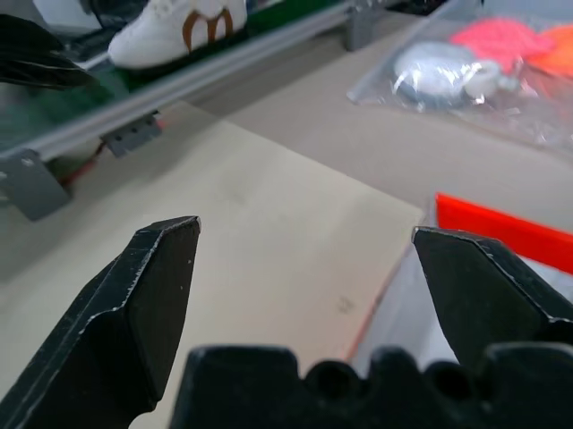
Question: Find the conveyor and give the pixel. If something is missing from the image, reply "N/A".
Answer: (225,67)

